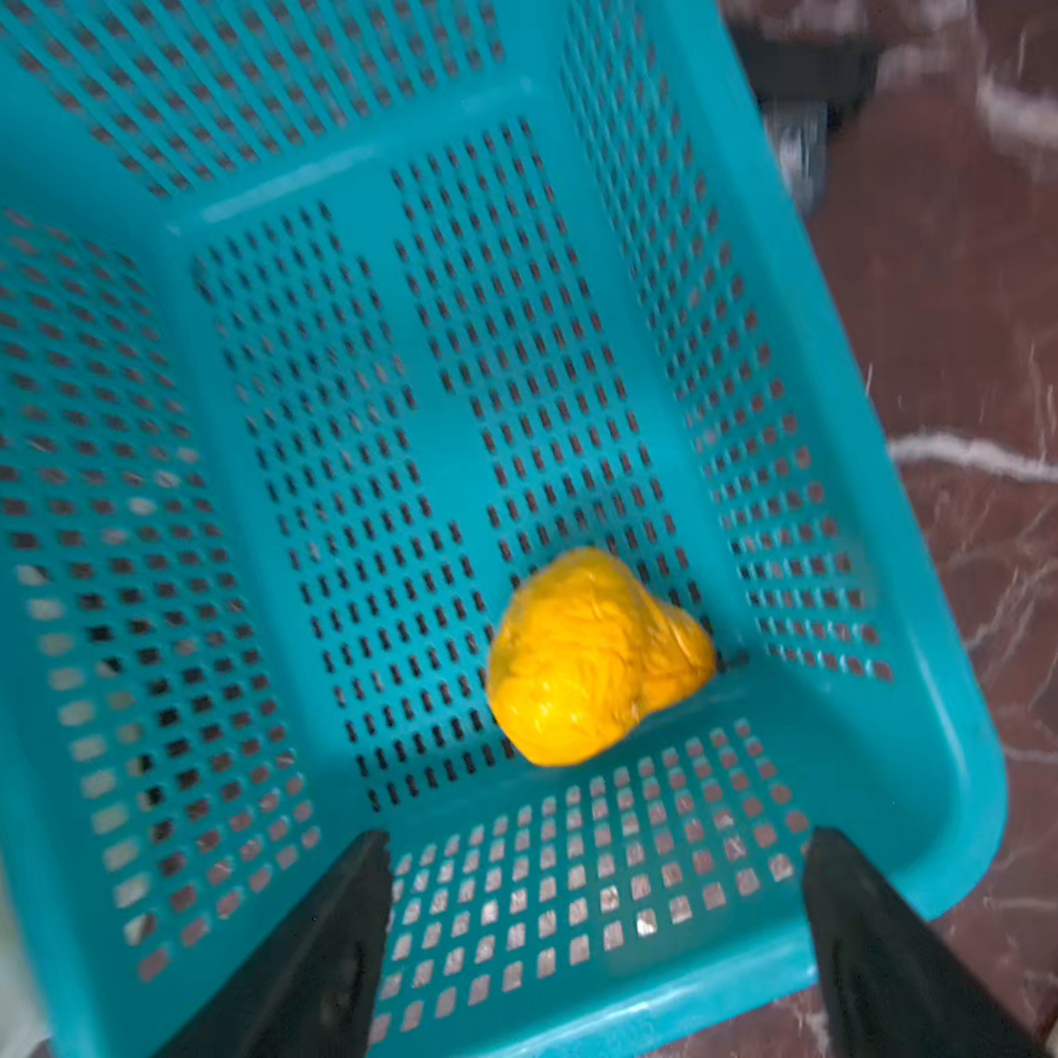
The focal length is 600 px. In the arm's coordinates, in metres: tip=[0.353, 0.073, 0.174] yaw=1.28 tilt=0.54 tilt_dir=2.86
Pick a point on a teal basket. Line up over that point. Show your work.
Teal basket: pixel (330, 306)
Going straight down, the gripper lands at: (598, 709)
Error right in the picture ~ -0.125 m
Error up in the picture ~ 0.156 m
Picture right, in the arm's axes = (cos(yaw), sin(yaw)) = (cos(1.28), sin(1.28)) = (0.287, 0.958)
Picture up, in the arm's axes = (-sin(yaw), cos(yaw)) = (-0.958, 0.287)
Move = error right * picture right + error up * picture up = -0.125 * (0.287, 0.958) + 0.156 * (-0.958, 0.287) = (-0.185, -0.075) m
Target = tip + move = (0.353, 0.073) + (-0.185, -0.075) = (0.168, -0.002) m
Distance to move = sqrt((-0.185)**2 + (-0.075)**2) = 0.200 m
Lined up to begin with (within 0.02 m)? 0.200 >= 0.02, so no
